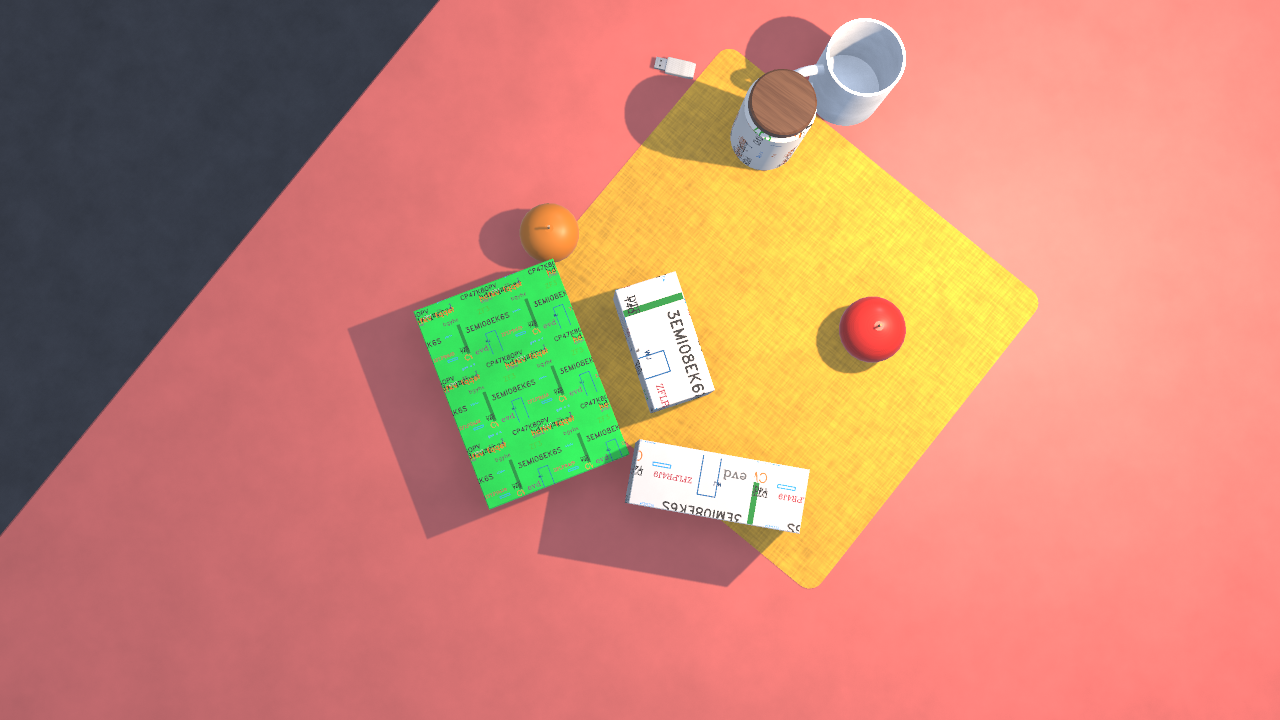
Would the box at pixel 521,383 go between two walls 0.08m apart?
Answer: No.
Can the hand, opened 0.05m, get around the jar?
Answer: No.
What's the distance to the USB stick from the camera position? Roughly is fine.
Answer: About 1.5m.
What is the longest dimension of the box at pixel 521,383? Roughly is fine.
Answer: About 0.2m.
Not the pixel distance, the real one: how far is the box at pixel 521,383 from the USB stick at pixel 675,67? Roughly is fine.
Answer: About 0.4m.
